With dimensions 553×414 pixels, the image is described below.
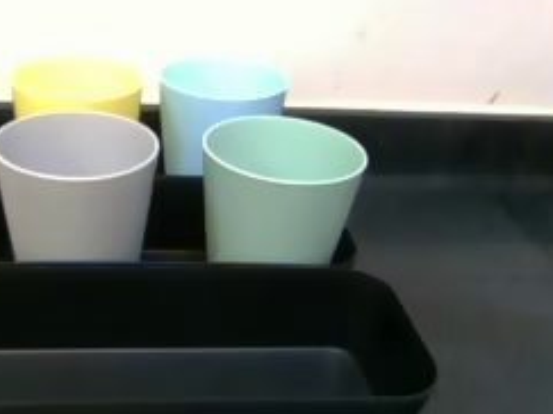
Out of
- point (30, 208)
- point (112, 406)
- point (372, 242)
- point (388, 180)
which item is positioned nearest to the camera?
point (112, 406)

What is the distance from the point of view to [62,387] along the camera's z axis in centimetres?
30.8

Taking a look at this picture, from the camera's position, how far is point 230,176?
0.322 m

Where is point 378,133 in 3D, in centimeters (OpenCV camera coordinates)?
(6.5, -4.8, 51.3)

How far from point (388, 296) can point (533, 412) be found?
0.282ft

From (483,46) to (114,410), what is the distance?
373 mm

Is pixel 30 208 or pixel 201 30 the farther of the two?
pixel 201 30

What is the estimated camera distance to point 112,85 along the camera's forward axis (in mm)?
420

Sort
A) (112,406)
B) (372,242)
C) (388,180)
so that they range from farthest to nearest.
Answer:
(388,180) → (372,242) → (112,406)

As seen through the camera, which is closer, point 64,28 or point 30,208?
point 30,208

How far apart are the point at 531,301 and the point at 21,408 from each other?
11.44 inches

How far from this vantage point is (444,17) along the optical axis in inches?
19.79

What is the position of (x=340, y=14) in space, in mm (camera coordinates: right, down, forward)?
(37, -119, 485)

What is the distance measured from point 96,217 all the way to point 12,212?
0.133ft

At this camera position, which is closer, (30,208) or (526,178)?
(30,208)

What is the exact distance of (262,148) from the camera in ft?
1.228

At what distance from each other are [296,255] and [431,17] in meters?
0.233

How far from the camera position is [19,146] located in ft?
1.103

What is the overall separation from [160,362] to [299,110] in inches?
8.99

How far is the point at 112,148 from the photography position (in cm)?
34.9

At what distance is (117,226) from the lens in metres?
0.319

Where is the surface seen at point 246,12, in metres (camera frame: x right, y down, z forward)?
(-0.021, -0.120, 0.475)

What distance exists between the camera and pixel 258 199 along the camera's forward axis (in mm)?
320
